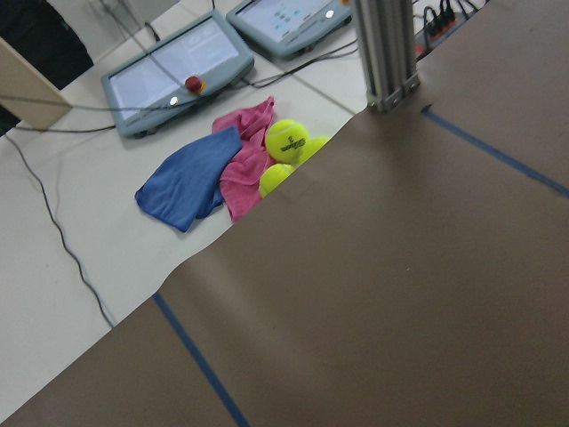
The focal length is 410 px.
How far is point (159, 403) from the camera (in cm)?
43.3
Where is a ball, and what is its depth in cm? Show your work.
Location: (287, 135)
Opposite edges: (276, 160), (294, 121)
Span in the image = √((294 − 276)² + (160 − 121)²) = 43 px
Real span ≈ 6.8 cm
Distance = focal length × real span ÷ span in the image = 410 × 6.8 ÷ 43 = 64.8 cm
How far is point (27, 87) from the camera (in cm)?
85.1
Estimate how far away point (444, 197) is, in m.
0.456
